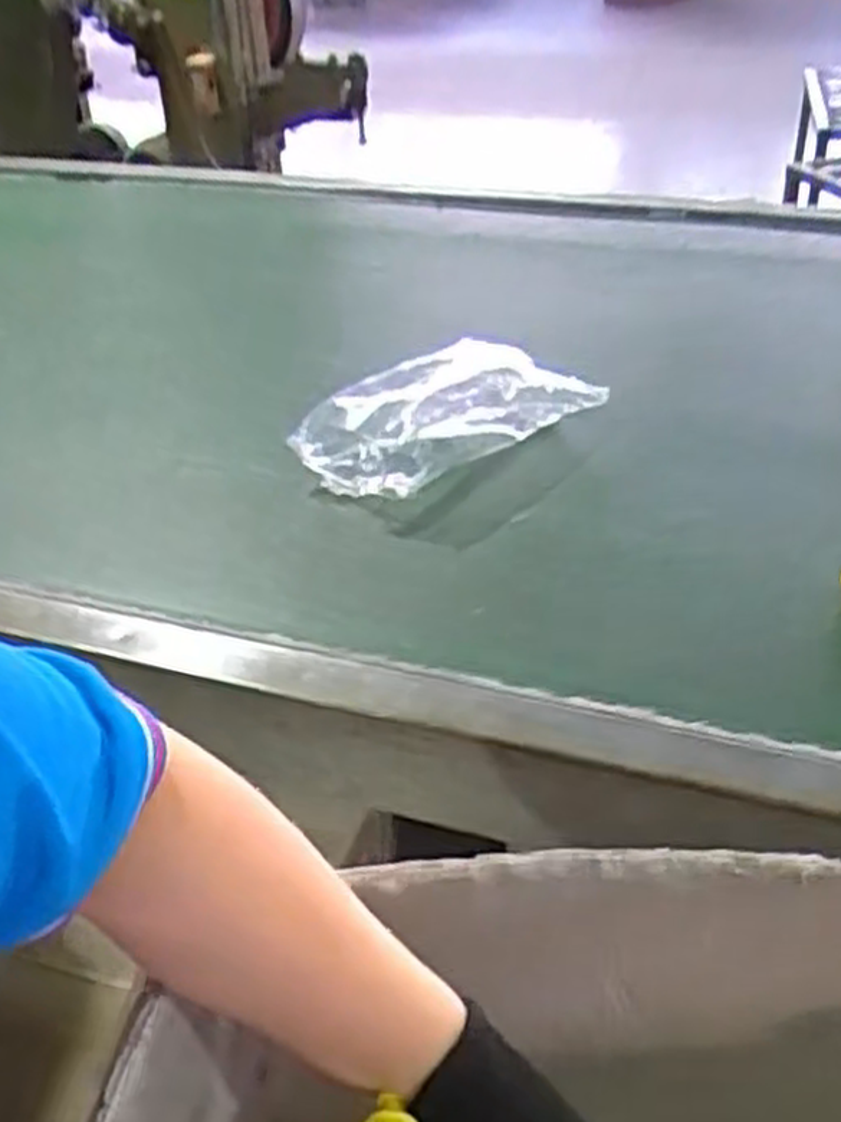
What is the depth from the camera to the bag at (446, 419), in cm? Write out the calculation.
Opposite edges: (323, 489), (565, 374)
Actual size parallel to the image plane ≈ 25.5 cm
Size in pixels = √((565 − 323)² + (489 − 374)²) = 268 px
Focal length ≈ 1050 px
Distance = focal length × actual size ÷ size in pixels = 1050 × 25.5 ÷ 268 = 99.9 cm
